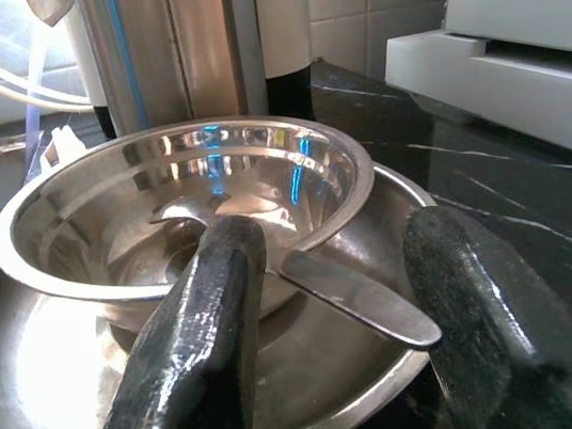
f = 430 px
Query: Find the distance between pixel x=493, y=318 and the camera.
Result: Close to 6.2 centimeters.
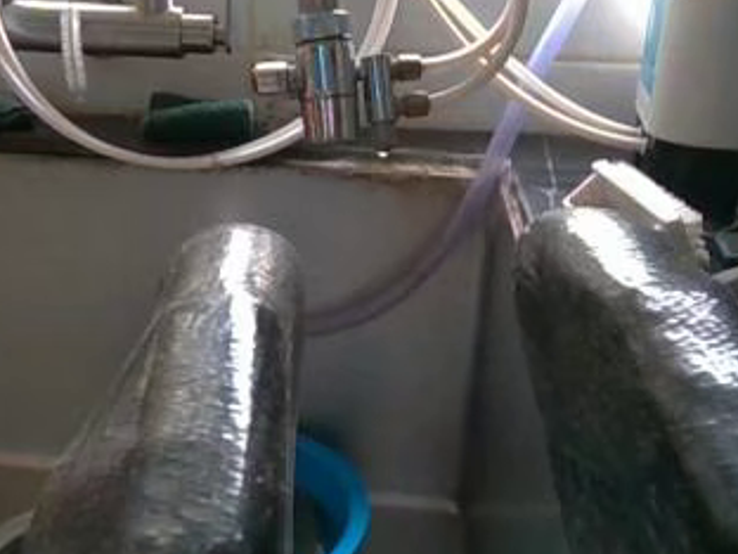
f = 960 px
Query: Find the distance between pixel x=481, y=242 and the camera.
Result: Close to 52.0 centimeters.
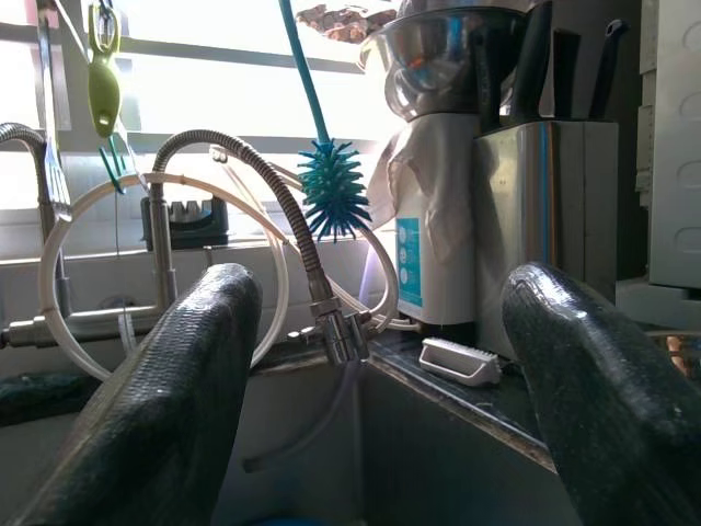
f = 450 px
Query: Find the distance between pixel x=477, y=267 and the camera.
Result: Close to 44.7 centimeters.
